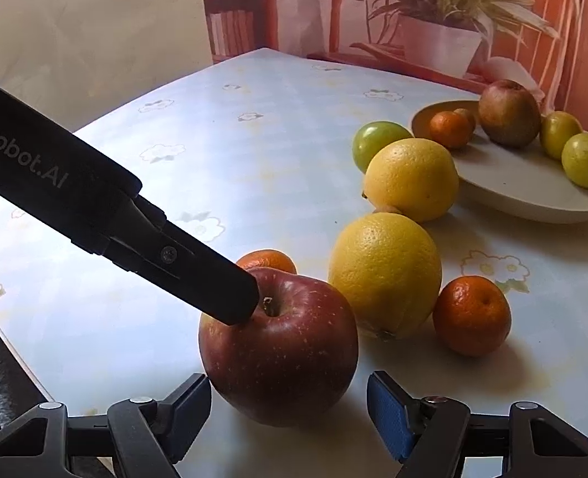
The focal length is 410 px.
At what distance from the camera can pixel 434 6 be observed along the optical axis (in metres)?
0.548

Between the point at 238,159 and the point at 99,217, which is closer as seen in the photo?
the point at 99,217

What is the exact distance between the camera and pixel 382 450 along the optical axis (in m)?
0.155

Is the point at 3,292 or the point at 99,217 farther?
the point at 3,292

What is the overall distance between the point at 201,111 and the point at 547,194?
36.6 centimetres

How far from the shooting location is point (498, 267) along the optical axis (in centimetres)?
23.6

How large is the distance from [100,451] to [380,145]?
0.866 ft

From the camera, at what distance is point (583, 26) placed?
1.389ft

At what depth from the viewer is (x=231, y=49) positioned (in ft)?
2.711

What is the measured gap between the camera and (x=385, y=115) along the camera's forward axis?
416 mm

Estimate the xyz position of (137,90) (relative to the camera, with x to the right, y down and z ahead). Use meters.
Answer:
(-0.427, -0.418, 1.039)

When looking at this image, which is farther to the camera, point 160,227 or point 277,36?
point 277,36

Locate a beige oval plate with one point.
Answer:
[541, 195]

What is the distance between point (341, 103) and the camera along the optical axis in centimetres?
44.7

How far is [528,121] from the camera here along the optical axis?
32.0 cm

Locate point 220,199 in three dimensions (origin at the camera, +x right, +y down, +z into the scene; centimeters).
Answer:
(-5.5, -3.0, 30.7)

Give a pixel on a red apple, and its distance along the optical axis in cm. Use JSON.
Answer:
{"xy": [279, 347], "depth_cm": 11.8}

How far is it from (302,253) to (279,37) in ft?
2.096

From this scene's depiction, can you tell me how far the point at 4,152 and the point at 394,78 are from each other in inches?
20.72
